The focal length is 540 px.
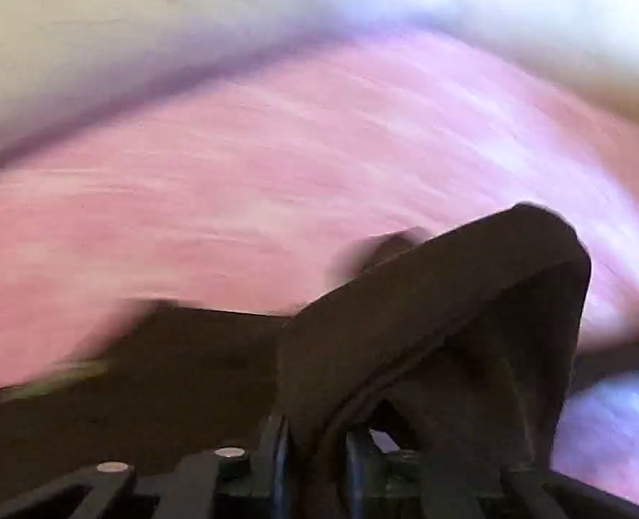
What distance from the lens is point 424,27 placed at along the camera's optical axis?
3.003ft

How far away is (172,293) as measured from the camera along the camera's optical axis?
42.9 centimetres

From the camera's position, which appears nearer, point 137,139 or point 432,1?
point 137,139

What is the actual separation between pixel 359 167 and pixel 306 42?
0.31 metres

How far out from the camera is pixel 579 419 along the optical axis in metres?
0.36

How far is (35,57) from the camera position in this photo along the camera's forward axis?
52.8 centimetres

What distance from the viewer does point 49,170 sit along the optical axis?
549mm

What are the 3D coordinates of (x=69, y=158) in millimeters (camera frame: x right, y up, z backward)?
(-287, 122, -569)

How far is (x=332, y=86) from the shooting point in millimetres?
769

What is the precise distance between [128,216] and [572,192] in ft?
1.71

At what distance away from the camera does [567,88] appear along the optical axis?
79.1 cm

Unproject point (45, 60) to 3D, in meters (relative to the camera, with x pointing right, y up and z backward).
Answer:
(-0.312, 0.236, -0.533)

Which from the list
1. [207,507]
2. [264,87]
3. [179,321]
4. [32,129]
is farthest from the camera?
[264,87]

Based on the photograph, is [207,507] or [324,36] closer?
[207,507]

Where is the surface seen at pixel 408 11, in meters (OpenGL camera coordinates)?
(0.156, 0.448, -0.886)

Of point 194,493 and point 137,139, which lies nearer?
point 194,493

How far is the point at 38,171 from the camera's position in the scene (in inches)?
21.50

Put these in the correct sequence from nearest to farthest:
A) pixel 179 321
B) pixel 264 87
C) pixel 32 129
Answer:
pixel 179 321 < pixel 32 129 < pixel 264 87

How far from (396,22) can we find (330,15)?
15.2 cm

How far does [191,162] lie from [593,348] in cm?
44.4

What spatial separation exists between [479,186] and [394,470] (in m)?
0.55

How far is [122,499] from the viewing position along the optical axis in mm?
81

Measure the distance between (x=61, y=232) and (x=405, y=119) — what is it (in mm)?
461
